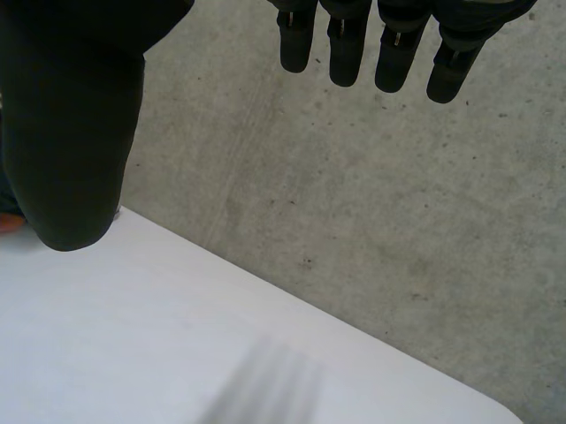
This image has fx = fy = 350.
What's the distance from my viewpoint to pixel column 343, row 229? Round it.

65 cm.

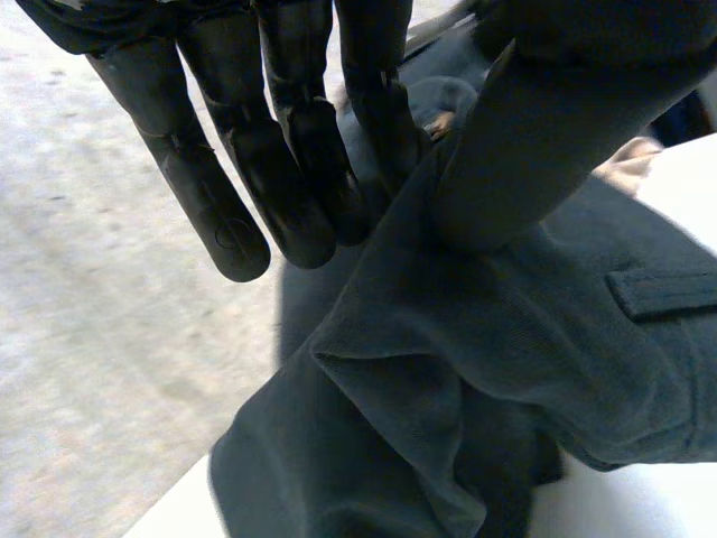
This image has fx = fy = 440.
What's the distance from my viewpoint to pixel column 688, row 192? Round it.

48 cm.

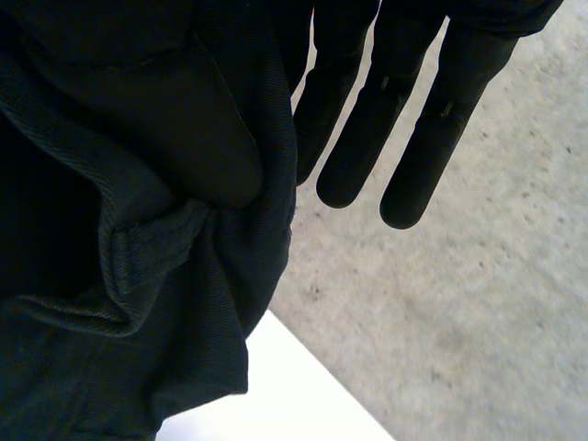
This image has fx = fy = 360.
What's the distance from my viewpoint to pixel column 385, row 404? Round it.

51 cm.

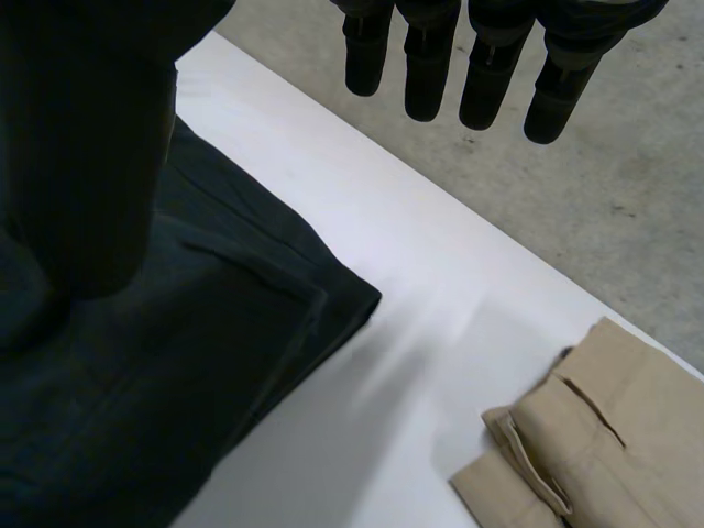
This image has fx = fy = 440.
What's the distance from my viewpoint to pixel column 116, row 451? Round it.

17 cm.

